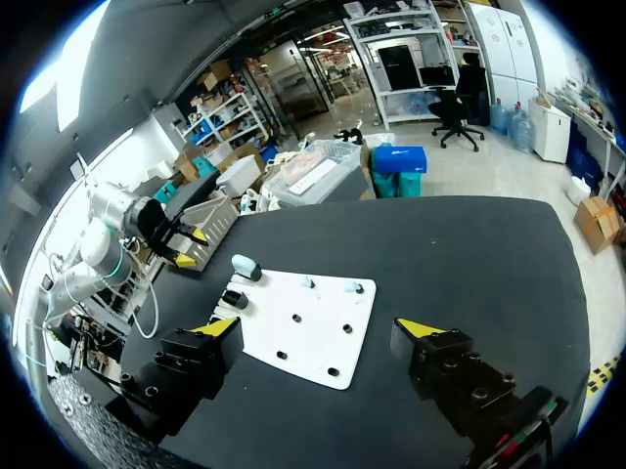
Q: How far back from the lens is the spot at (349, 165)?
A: 74.8 centimeters
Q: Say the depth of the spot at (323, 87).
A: 411.8 centimeters
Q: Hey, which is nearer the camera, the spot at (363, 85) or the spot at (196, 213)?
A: The spot at (196, 213)
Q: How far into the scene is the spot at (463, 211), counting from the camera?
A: 30.3 centimeters
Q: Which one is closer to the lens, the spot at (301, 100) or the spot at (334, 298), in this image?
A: The spot at (334, 298)
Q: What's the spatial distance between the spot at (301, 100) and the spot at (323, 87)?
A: 67.6 centimeters
